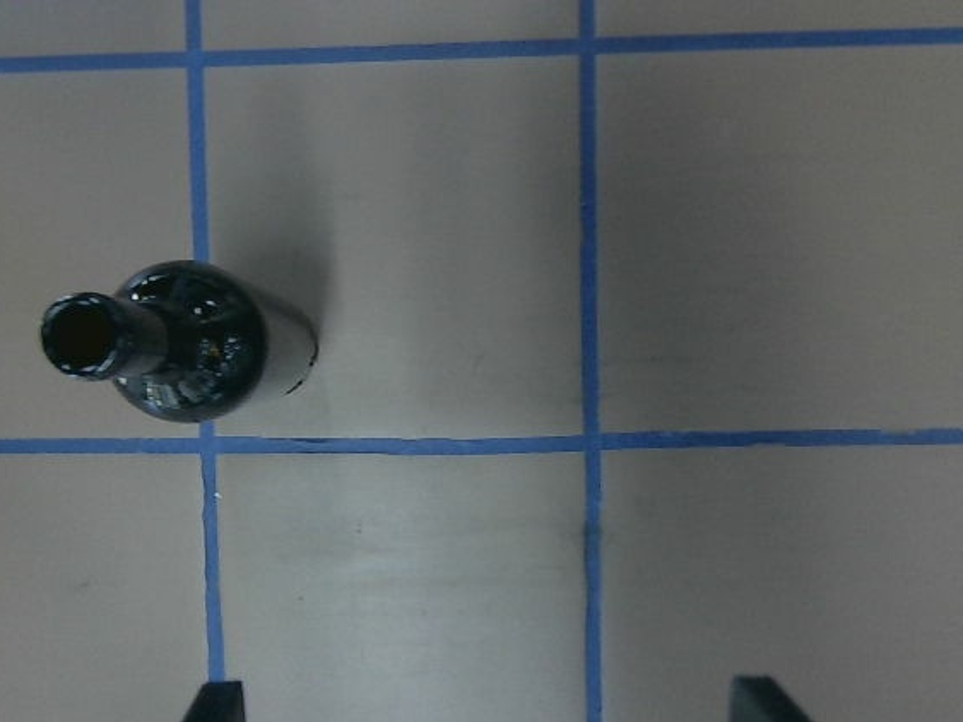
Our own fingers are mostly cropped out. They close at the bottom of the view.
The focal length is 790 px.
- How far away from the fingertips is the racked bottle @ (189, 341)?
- 200 millimetres.
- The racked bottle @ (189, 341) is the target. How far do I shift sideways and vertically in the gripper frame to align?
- 103 millimetres left and 70 millimetres up.
